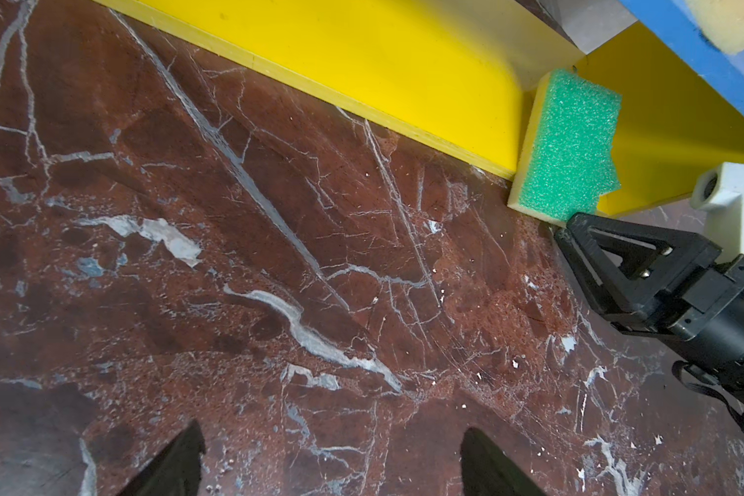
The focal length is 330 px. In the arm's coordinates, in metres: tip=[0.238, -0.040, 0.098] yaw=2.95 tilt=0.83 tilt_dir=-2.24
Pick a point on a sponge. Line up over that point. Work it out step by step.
Sponge: at (564, 168)
Going straight down, the gripper lands at: (246, 406)
Error right in the picture ≈ 0.260 m
Error up in the picture ≈ 0.171 m
Picture right, in the arm's axes = (cos(yaw), sin(yaw)) = (cos(2.95), sin(2.95)) = (-0.982, 0.190)
Picture up, in the arm's axes = (-sin(yaw), cos(yaw)) = (-0.190, -0.982)
Move = error right × picture right + error up × picture up = 0.260 × (-0.982, 0.190) + 0.171 × (-0.190, -0.982) = (-0.288, -0.119) m
Target = tip + move = (0.238, -0.040) + (-0.288, -0.119) = (-0.050, -0.159) m
Length of the move = √((-0.288)² + (-0.119)²) = 0.312 m
Lined up to begin with (within 0.02 m)? 0.312 ≥ 0.02, so no
